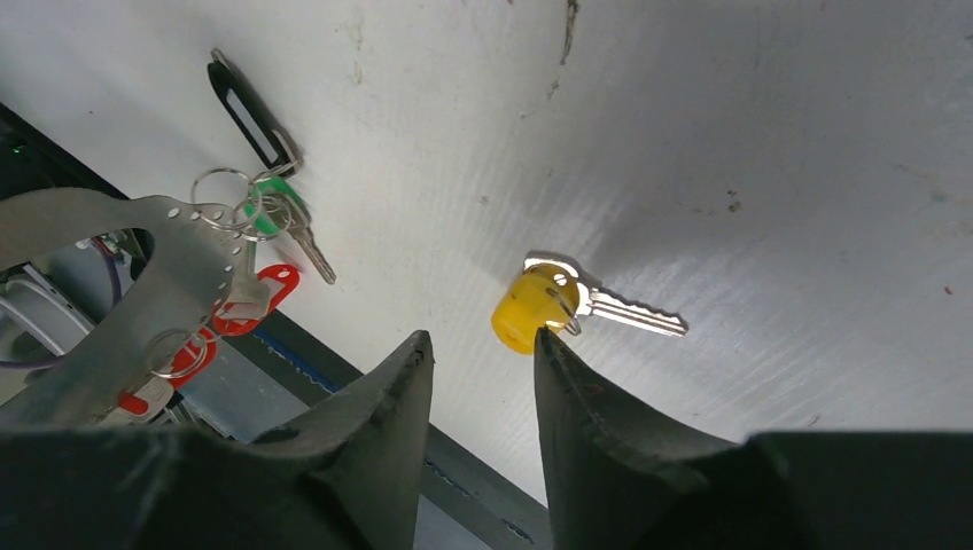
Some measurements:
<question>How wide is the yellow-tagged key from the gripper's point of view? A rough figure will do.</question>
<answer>Edge to edge, the yellow-tagged key spans 2 centimeters.</answer>
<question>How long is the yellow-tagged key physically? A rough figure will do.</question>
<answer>The longest side of the yellow-tagged key is approximately 3 centimeters.</answer>
